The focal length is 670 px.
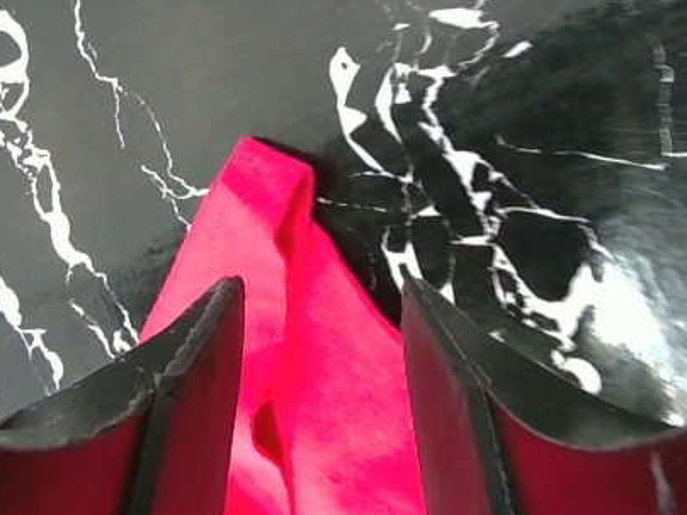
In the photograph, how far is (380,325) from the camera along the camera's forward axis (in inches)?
7.20

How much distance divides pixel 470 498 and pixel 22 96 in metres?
0.19

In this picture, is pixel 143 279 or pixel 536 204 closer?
pixel 536 204

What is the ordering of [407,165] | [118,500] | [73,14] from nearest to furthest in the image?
[118,500] → [407,165] → [73,14]

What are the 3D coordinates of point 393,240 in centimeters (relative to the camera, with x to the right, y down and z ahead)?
(1.3, -0.5, 17.9)

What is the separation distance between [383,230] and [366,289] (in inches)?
0.68

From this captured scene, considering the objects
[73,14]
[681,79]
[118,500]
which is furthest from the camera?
[73,14]

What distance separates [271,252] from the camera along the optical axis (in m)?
0.17

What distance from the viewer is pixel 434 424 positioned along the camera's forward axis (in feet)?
0.37

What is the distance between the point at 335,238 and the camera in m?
0.18

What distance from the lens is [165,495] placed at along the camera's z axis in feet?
0.27

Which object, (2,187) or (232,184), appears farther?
(2,187)

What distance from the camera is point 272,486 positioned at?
0.19 metres

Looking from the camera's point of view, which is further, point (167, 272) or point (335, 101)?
point (167, 272)

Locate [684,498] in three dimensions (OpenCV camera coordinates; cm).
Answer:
(2.0, 1.4, 4.1)

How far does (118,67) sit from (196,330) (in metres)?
0.12

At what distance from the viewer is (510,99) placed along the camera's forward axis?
16.3cm

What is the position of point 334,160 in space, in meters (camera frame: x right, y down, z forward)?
(-0.003, -0.026, 0.179)

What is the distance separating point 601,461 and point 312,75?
14.7 centimetres

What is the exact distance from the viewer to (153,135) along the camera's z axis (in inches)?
7.63

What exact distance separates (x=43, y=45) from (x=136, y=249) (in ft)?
0.23

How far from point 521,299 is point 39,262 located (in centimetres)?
15.1

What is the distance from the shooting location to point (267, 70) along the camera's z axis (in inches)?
7.08
